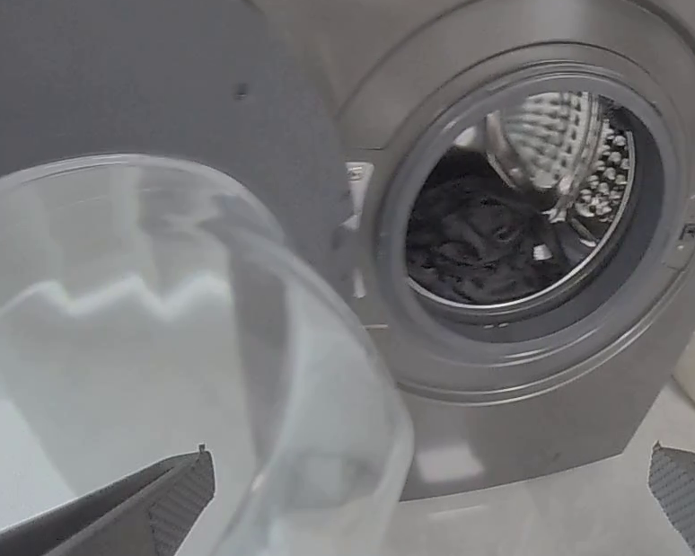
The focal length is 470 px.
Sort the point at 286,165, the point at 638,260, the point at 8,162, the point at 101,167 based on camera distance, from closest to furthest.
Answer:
the point at 8,162 < the point at 101,167 < the point at 286,165 < the point at 638,260

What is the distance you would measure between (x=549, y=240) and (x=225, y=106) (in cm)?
50.9

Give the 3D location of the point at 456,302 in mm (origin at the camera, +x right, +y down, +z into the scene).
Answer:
(137, 32, 582)

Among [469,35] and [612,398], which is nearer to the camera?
[469,35]

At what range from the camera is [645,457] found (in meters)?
0.716

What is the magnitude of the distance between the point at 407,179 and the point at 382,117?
0.180ft

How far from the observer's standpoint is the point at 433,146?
0.348 m

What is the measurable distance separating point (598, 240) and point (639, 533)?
0.485 m

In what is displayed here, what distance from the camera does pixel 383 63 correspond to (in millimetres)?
309

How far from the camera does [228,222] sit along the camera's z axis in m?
0.201

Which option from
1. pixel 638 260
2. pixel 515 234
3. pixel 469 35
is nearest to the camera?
pixel 469 35

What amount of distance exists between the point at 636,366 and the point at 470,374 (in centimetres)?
25.2

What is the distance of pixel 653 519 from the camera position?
616 mm

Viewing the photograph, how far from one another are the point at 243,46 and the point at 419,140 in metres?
0.196

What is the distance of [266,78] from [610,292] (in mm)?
458

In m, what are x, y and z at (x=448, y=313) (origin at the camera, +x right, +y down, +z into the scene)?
(0.116, 0.043, 0.532)

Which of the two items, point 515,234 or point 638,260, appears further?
point 515,234

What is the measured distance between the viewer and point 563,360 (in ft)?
1.733

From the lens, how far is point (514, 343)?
0.502 metres

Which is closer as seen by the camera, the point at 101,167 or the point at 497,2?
the point at 101,167

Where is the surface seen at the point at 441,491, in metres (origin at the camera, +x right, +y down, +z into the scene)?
(0.132, 0.324, 0.665)

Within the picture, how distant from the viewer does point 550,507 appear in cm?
65.8

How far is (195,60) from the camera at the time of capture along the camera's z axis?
162 mm
